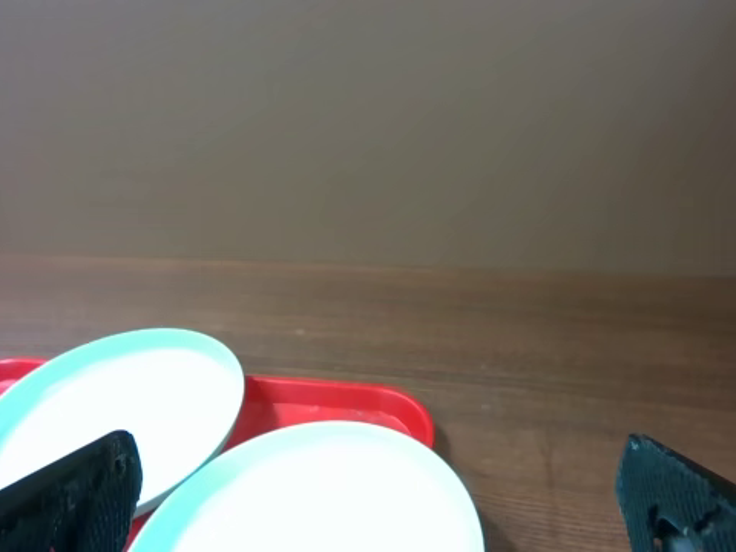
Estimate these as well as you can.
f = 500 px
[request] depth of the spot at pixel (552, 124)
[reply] About 53.0 centimetres
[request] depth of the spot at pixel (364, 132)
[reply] About 57.0 centimetres
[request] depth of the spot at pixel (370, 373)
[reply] About 43.3 centimetres
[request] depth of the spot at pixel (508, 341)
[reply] About 47.1 centimetres
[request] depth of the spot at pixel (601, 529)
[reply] About 28.6 centimetres
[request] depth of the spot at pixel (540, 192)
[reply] About 56.6 centimetres
